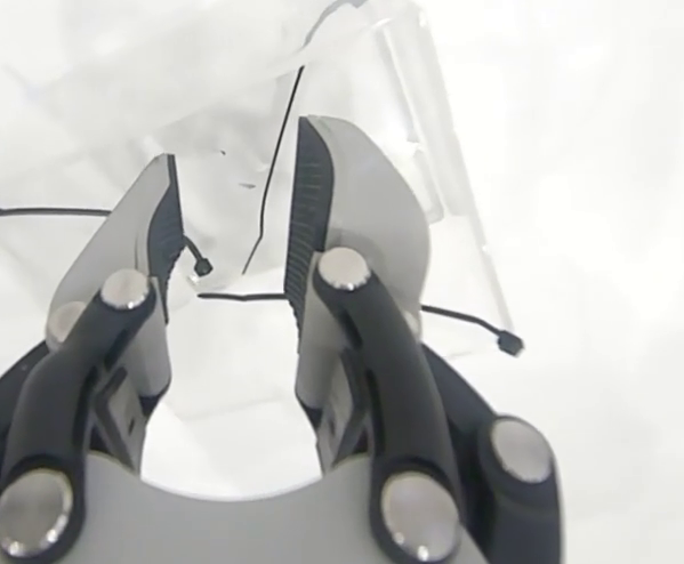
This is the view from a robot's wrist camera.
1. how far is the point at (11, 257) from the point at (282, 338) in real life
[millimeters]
102 millimeters.
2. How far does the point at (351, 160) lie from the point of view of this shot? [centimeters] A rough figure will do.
10 centimeters.
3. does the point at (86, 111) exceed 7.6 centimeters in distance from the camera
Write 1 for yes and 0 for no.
1
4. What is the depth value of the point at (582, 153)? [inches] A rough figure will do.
6 inches.
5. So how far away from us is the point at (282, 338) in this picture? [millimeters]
205 millimeters.
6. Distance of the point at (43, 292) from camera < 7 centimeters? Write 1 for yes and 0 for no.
0
